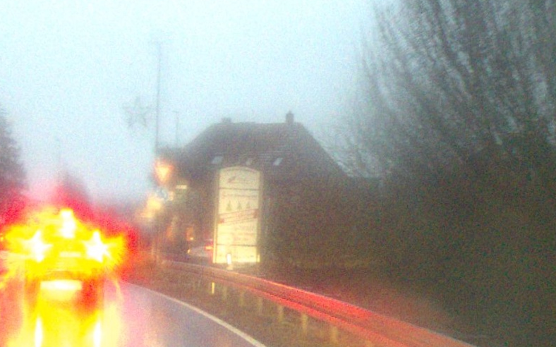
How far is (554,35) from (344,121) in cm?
1720

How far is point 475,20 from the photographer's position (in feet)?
44.3

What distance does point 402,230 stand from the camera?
22590 mm

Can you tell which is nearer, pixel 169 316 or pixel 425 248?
pixel 425 248

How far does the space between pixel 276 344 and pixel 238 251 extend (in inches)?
304

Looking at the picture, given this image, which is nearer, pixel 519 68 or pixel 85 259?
pixel 519 68

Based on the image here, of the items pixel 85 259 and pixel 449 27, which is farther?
pixel 85 259

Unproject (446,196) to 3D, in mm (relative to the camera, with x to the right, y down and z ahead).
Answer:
(2182, 287, 14681)

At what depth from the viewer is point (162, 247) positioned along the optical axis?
42.4 metres

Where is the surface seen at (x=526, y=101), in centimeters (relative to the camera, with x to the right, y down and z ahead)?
(310, -85, 1417)

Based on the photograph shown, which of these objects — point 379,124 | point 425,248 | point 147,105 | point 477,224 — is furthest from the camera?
point 147,105

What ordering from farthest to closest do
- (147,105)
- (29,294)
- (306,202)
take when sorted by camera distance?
(147,105), (29,294), (306,202)

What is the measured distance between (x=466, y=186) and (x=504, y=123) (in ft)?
2.97

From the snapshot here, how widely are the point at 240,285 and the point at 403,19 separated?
8.06m

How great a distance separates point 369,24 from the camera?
1515 centimetres

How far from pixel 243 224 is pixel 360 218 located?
5852 millimetres

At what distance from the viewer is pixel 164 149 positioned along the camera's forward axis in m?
42.4

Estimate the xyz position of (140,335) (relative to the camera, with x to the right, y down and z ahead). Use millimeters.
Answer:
(-5091, 5721, 42119)

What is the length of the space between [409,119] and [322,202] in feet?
28.6

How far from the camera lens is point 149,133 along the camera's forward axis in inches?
1670

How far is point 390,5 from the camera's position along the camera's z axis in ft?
51.1

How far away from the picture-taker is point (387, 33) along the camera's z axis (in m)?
15.6

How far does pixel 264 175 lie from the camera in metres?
28.0
